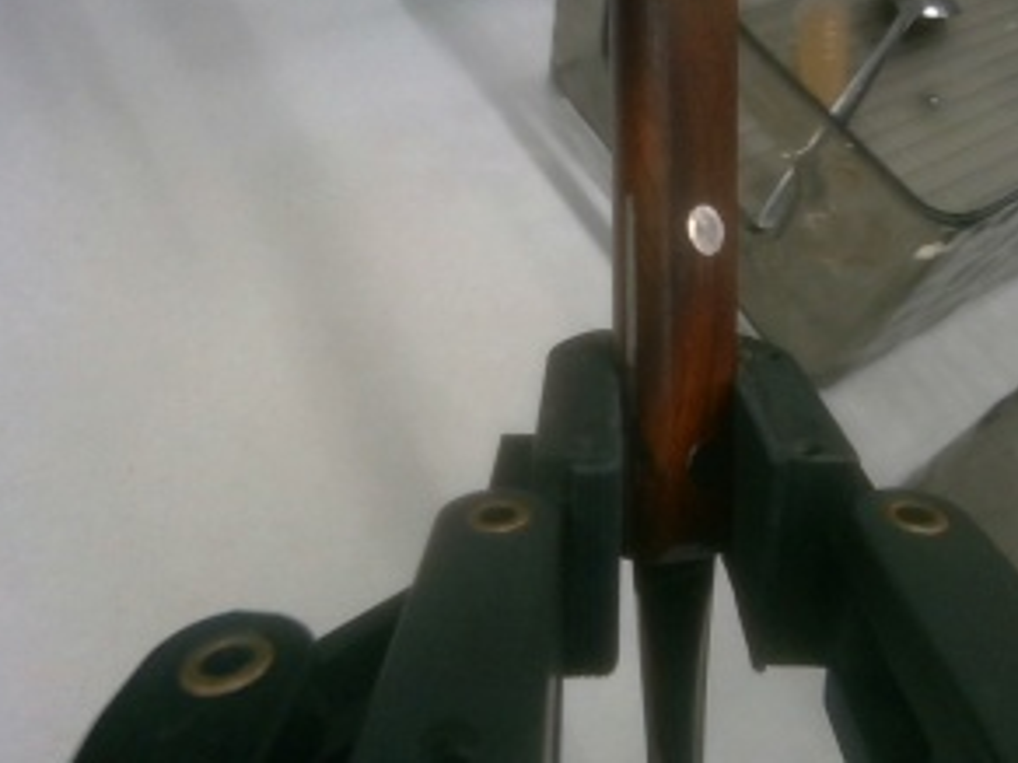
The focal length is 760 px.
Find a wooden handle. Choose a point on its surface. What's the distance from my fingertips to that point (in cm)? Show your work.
Where the fingertips would meet: at (657, 389), depth ≈ 11.2 cm
Wooden handle: at (687, 183), depth ≈ 7.9 cm
Forward = object depth − fingertip depth = 7.9 − 11.2 = -3.3 cm
Right of the fingertips ≈ 0.1 cm
Down from the fingertips ≈ -2.3 cm
Total distance = √(forward² + right² + down²) = √((-3.3)² + 0.1² + (-2.3)²) = 4.0 cm
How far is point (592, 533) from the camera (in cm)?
6.8
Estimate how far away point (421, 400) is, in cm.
20.1
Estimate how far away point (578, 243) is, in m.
0.236
